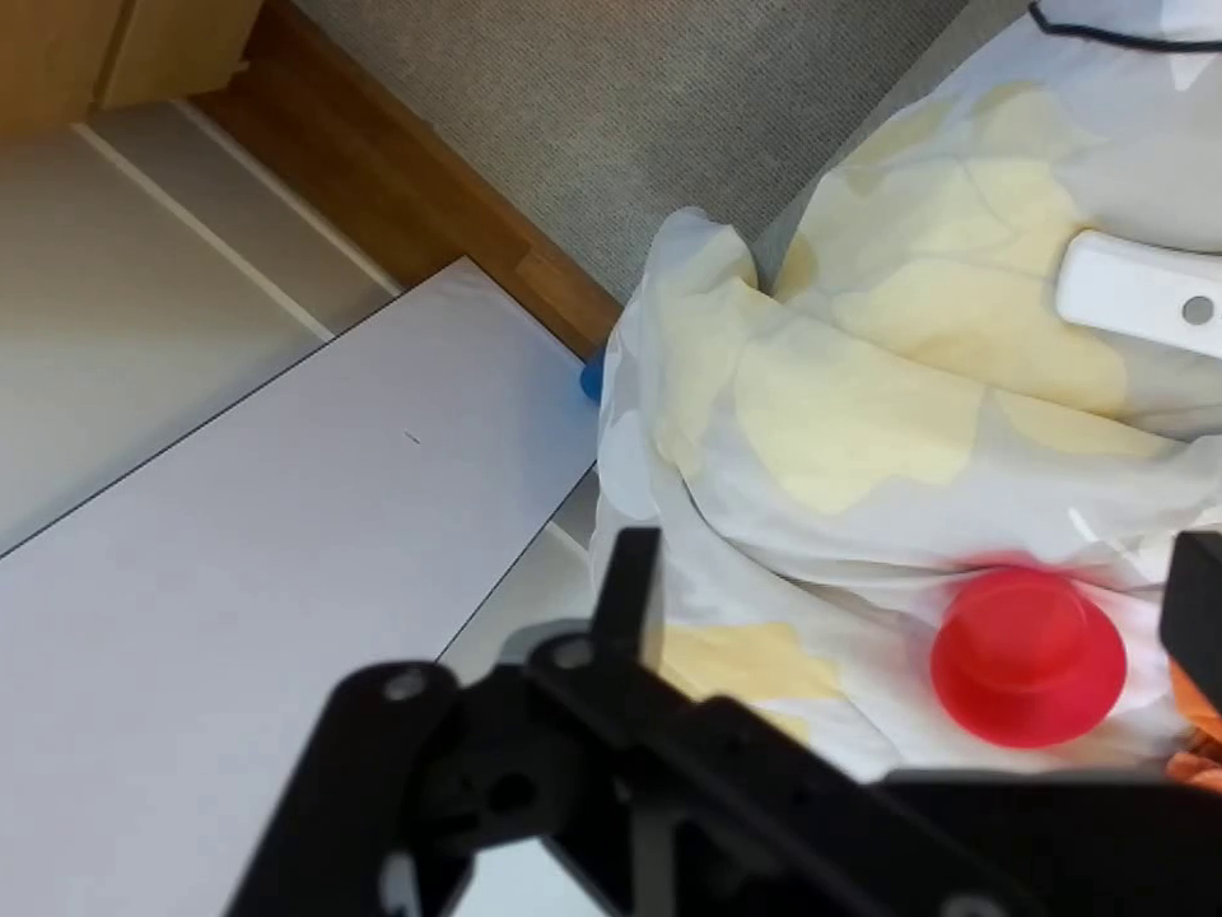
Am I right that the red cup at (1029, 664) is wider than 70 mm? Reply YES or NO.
YES
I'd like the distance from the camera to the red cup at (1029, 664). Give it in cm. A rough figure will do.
61
